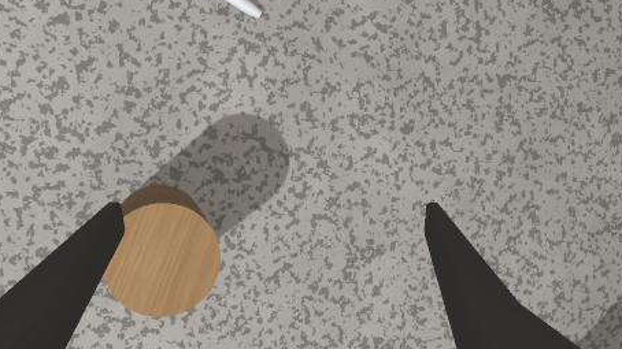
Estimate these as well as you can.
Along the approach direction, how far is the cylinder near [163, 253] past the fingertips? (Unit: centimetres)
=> 9.5 centimetres
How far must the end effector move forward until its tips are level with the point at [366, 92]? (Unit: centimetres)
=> 22.0 centimetres
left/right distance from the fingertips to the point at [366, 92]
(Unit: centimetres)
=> right by 3.8 centimetres
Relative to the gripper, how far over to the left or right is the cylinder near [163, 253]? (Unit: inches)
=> left by 2.1 inches
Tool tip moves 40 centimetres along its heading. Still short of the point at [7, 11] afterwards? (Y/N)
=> N
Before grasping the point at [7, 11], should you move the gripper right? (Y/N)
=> N
